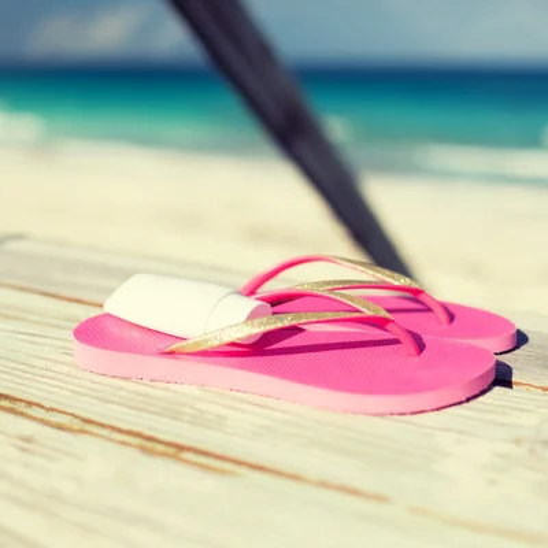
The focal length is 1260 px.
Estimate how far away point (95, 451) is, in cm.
63.0
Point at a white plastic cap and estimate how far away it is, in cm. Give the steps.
Pixel: (182, 306)
Edge pixels: (108, 299), (270, 313)
Apparent span = sqrt((270 - 108)^2 + (313 - 299)^2) = 163 px
Real span: about 9.7 cm
Depth = focal length * real span / apparent span = 1260 * 9.7 / 163 = 75.0 cm
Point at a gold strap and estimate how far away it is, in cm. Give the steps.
Pixel: (256, 329)
Edge pixels: (163, 351), (369, 315)
Apparent span = sqrt((369 - 163)^2 + (351 - 315)^2) = 209 px
Real span: about 11.6 cm
Depth = focal length * real span / apparent span = 1260 * 11.6 / 209 = 69.9 cm
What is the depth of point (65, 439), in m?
0.641
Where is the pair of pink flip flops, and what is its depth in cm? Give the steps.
Pixel: (304, 343)
Edge pixels: (74, 330), (510, 347)
Apparent span = sqrt((510 - 74)^2 + (347 - 330)^2) = 436 px
Real span: about 25.3 cm
Depth = focal length * real span / apparent span = 1260 * 25.3 / 436 = 73.1 cm
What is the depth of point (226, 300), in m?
0.743
